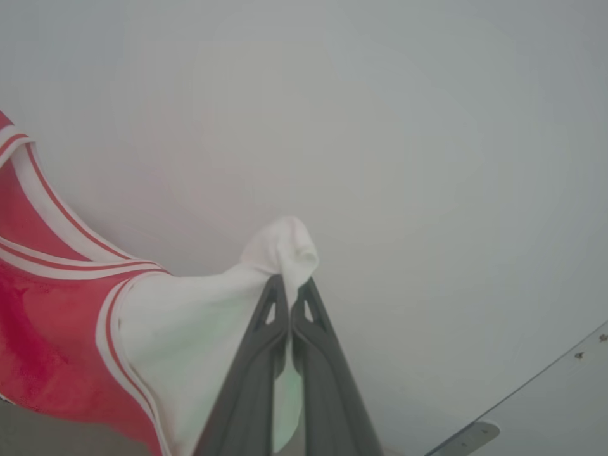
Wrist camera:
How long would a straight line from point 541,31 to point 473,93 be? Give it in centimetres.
It's about 6.2 cm.
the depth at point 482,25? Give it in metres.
Estimated at 0.247 m.
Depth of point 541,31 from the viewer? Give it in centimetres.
Maybe 24.3 cm.
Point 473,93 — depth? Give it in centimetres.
Close to 27.8 cm.
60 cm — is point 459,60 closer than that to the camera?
yes
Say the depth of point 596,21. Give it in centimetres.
Point 596,21 sits about 23.5 cm away.
